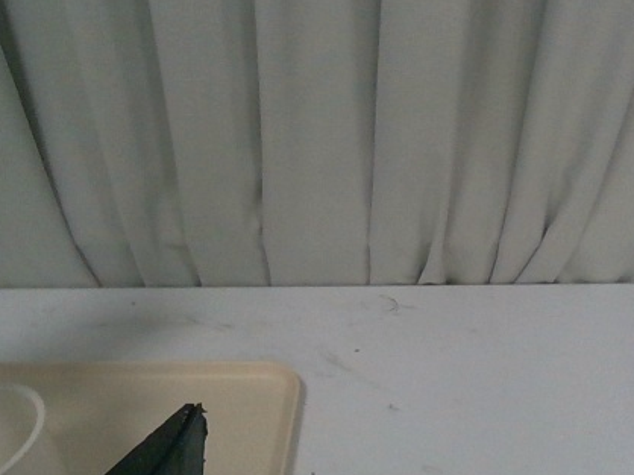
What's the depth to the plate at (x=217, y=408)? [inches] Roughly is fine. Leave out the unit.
18

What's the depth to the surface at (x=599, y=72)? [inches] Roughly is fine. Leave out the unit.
18

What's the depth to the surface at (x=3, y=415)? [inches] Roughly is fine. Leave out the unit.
14

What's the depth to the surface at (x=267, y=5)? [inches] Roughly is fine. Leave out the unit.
18

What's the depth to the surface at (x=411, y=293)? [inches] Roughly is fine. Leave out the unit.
23

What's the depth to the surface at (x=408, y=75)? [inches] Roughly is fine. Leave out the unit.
19

